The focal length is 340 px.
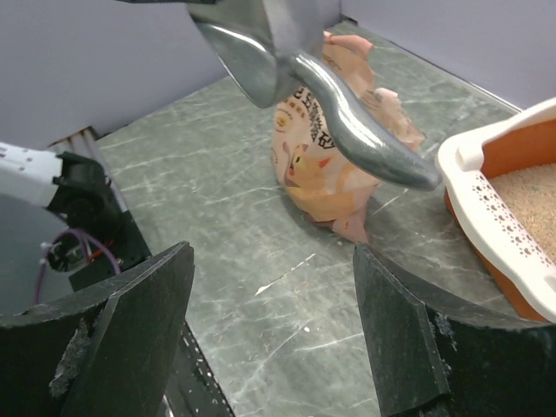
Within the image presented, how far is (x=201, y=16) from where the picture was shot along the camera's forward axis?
0.807 feet

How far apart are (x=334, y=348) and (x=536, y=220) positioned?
353mm

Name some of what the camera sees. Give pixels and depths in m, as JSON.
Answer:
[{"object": "box", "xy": [499, 204], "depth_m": 0.426}]

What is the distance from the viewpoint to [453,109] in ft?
2.246

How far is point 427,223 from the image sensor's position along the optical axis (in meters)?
0.543

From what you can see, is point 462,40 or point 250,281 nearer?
point 250,281

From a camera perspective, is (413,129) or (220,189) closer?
(413,129)

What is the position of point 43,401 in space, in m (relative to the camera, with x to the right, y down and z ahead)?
(-0.044, 0.036, 0.062)

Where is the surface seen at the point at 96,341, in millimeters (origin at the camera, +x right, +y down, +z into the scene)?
(-40, 29, 73)

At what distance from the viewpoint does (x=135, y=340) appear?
9.1cm

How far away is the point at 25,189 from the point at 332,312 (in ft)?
1.452

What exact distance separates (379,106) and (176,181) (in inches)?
15.52

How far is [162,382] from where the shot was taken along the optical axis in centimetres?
11.0

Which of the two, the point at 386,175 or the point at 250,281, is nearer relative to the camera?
the point at 386,175

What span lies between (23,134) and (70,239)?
11.11 inches

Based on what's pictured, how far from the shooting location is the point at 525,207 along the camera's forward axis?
1.685ft

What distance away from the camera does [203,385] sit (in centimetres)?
43.9

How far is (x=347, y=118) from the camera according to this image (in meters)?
0.144
